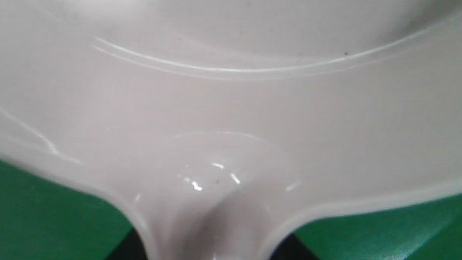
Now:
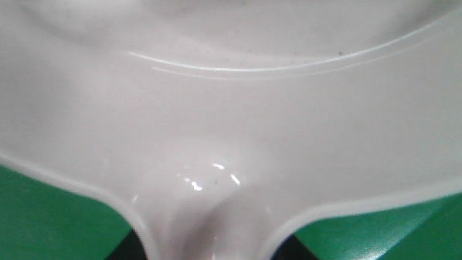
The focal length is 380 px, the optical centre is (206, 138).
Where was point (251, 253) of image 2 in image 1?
[253, 253]
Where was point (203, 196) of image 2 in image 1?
[204, 195]
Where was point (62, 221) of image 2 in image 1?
[66, 221]
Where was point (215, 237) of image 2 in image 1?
[217, 236]
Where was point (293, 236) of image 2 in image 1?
on the gripper
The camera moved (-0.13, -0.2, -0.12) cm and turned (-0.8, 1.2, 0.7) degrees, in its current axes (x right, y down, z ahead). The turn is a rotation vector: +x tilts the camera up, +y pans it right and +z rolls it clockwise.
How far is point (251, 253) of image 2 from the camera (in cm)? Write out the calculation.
In image 1: (253, 253)
Lens distortion: small
With the camera's turn undone = (253, 253) rotated by (0.8, -1.2, -0.7) degrees = (246, 246)
Parallax in y = 246 - 253 = -7 px, too small to triangulate
Depth ≈ 9.6 cm
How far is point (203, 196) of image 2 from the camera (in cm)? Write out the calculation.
In image 1: (204, 195)
Lens distortion: small
With the camera's turn undone = (204, 195) rotated by (0.8, -1.2, -0.7) degrees = (197, 190)
Parallax in x = 197 - 203 = -6 px, too small to triangulate
Depth ≈ 10.9 cm
